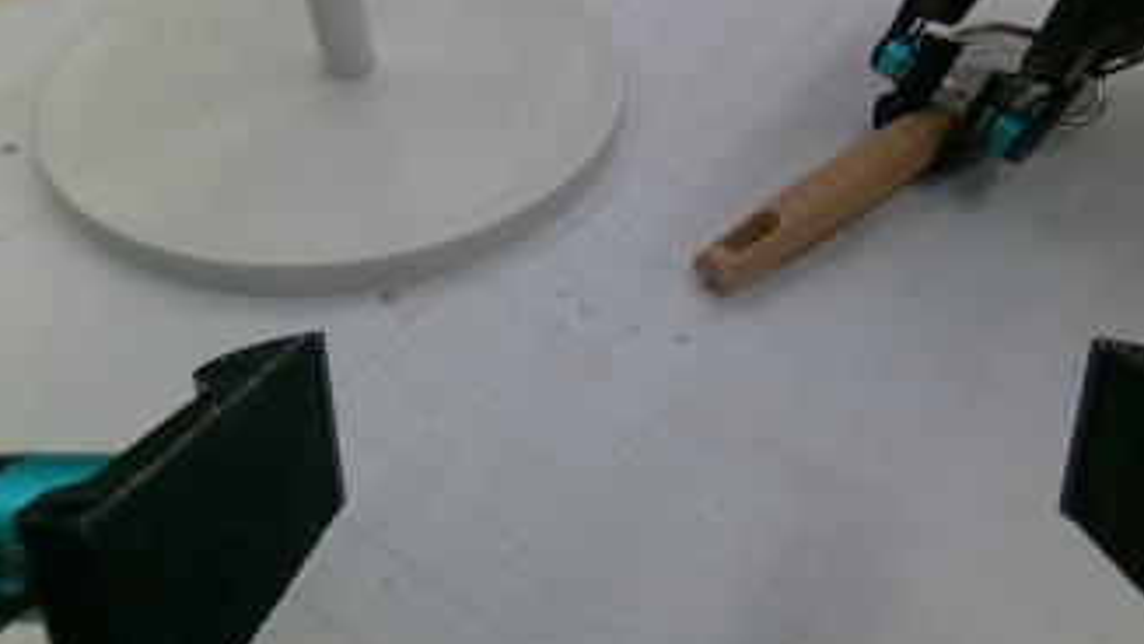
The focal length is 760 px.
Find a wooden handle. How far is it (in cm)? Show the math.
Position in the image: (844, 187)
Edge pixels: (813, 174), (846, 223)
Span in pixels = √((846 - 813)² + (223 - 174)²) = 59 px
True span ≈ 2.0 cm
Distance from the camera = focal length × true span / span in pixels = 760 × 2.0 / 59 = 25.8 cm
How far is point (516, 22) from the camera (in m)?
0.317
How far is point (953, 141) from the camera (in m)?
0.275
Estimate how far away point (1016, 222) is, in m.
0.275
